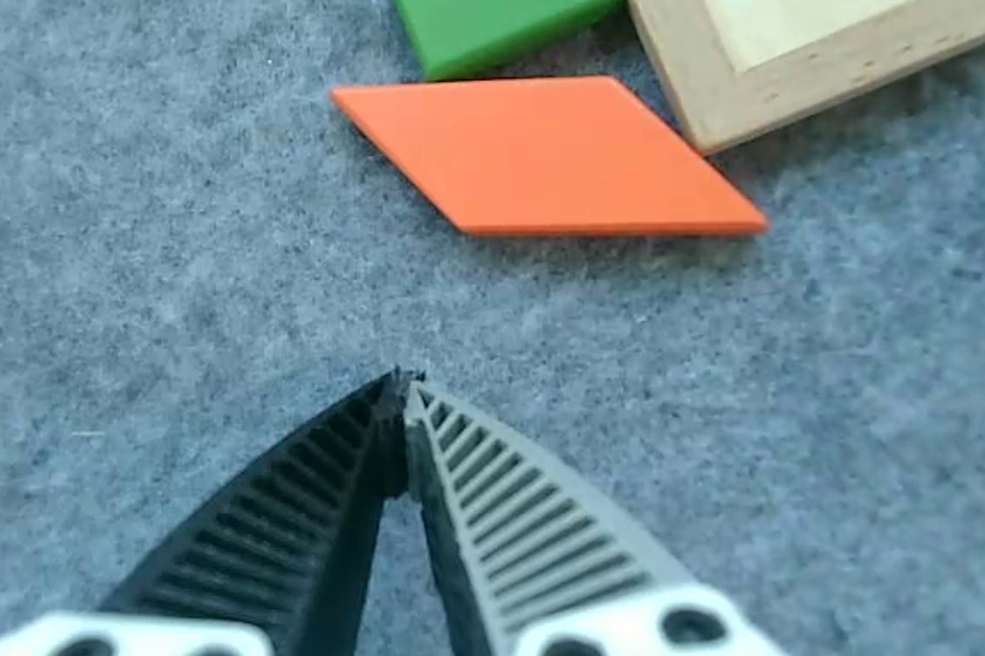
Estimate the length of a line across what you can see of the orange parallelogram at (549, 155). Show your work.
Real size ≈ 2.5 cm
Edge pixels: (549, 79), (549, 234)
Size in pixels = 234 - 79 = 155 px
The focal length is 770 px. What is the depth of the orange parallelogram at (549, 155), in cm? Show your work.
Depth = focal length · real size / size in pixels = 770 · 2.5 / 155 = 12.4 cm
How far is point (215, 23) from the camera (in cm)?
14.9
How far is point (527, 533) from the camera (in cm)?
9.1
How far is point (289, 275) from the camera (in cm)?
14.3
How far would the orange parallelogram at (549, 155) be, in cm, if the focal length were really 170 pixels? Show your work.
Depth = focal length · real size / size in pixels = 170 · 2.5 / 155 = 2.7 cm
